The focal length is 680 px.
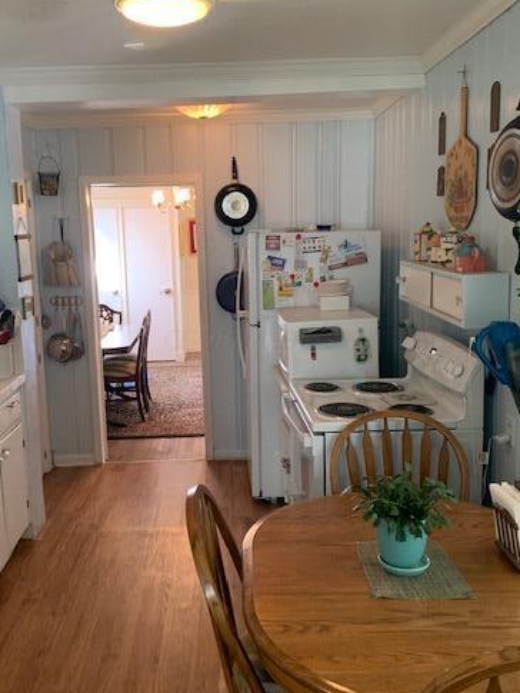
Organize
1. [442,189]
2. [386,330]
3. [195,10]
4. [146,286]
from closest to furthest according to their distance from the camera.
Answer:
[195,10] → [442,189] → [386,330] → [146,286]

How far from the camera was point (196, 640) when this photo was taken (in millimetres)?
2736

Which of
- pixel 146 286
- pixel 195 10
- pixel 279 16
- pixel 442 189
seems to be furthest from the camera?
pixel 146 286

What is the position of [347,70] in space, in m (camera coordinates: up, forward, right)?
(1.32, 3.27, 0.42)

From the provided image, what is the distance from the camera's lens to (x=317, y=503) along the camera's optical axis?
2146 millimetres

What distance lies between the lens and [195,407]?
6.29m

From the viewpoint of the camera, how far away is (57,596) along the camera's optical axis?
3073 millimetres

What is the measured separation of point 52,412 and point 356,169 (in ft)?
8.88

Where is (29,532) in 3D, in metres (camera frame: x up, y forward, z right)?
(-1.00, 3.64, -1.25)

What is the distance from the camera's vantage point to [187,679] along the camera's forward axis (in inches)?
98.7

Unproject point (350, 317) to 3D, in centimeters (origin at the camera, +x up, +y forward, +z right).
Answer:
(14, 347, 46)

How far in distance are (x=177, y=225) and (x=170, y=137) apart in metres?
3.55

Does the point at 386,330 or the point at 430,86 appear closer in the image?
the point at 430,86

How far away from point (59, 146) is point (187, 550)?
276 cm

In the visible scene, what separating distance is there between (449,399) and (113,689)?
5.52 ft

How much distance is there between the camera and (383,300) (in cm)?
426

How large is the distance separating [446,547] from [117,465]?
337cm

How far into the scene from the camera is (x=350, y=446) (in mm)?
2501

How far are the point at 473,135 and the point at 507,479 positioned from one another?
133 cm

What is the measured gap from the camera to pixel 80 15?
2389 millimetres

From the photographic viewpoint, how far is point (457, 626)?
148 cm

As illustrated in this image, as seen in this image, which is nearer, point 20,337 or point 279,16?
point 279,16

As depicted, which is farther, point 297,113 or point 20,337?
point 297,113
